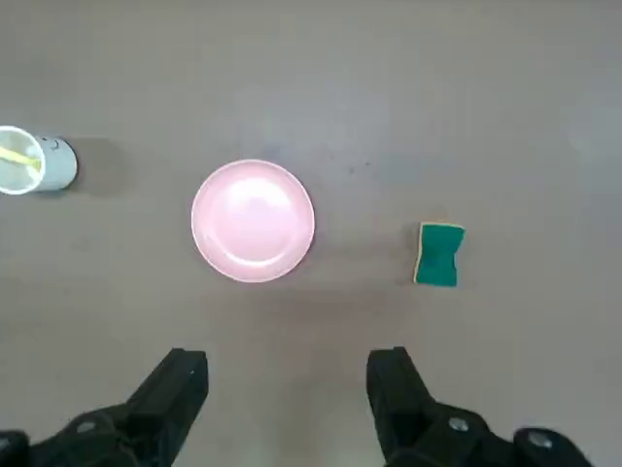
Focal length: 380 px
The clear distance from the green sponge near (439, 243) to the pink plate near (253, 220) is 0.17 meters.
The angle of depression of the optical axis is 83°.
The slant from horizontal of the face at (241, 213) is 1°.
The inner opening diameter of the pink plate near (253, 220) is 0.19 meters.
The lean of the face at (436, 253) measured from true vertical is 88°.
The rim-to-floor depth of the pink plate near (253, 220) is 0.02 meters.
